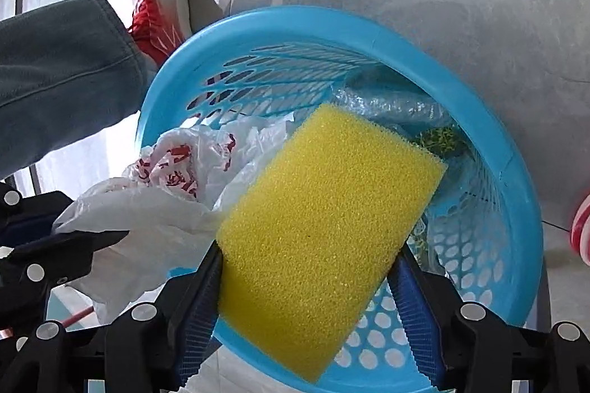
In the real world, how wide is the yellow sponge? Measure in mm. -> Close to 54 millimetres.
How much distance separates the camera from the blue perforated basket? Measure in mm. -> Estimated at 146 millimetres.
